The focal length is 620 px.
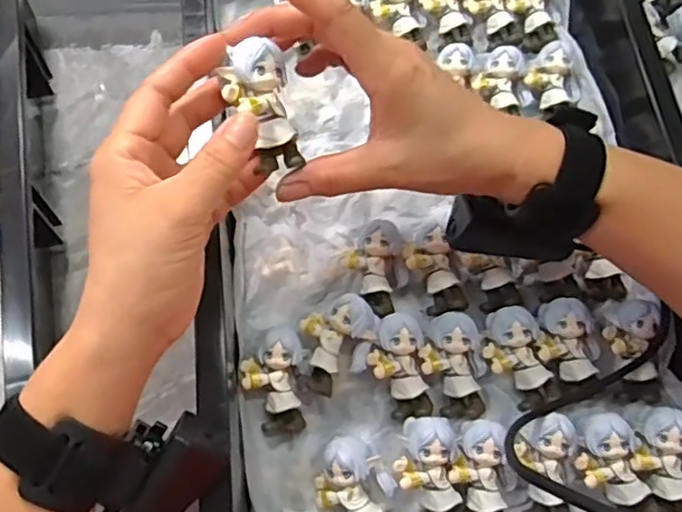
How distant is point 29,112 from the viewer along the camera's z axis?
44.3 centimetres

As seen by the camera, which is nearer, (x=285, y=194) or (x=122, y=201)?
(x=122, y=201)

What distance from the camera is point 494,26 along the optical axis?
0.465 metres

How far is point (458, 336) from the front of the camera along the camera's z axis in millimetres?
373

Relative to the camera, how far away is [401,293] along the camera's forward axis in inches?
16.10

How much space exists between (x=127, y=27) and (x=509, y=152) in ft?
1.107

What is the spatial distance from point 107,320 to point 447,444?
19.8 centimetres

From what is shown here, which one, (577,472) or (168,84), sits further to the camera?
(577,472)

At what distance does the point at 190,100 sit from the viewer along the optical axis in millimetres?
291

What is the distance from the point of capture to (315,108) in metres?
0.447

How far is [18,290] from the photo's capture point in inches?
12.66

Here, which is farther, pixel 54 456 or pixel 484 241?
pixel 484 241

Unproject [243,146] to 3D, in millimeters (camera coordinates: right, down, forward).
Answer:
(-42, -47, 268)

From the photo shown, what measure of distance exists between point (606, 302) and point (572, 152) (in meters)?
0.137

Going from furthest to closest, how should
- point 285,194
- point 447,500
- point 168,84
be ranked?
point 447,500 > point 285,194 > point 168,84

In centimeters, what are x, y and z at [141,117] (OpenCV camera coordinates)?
(-8.5, -5.9, 26.3)

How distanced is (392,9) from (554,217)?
0.222m

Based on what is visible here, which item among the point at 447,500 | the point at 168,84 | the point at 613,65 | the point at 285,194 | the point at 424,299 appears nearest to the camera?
the point at 168,84

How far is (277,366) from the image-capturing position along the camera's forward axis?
36.0cm

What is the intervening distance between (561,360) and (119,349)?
260mm

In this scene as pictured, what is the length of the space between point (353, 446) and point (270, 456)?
0.180ft

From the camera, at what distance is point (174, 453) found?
0.271 m

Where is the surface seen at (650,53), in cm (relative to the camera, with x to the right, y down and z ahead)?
(19.3, -12.7, 40.3)
